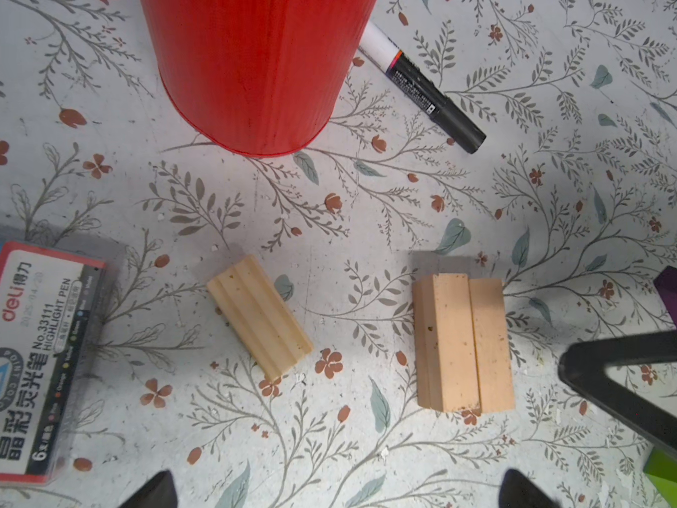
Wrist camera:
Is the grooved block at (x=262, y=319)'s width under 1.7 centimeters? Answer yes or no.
No.

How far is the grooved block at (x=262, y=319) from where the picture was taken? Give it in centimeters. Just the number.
18.0

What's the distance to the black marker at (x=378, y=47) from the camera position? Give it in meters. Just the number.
0.222

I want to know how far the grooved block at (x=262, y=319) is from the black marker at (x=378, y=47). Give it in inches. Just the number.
7.2

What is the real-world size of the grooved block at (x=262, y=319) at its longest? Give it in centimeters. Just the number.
5.9

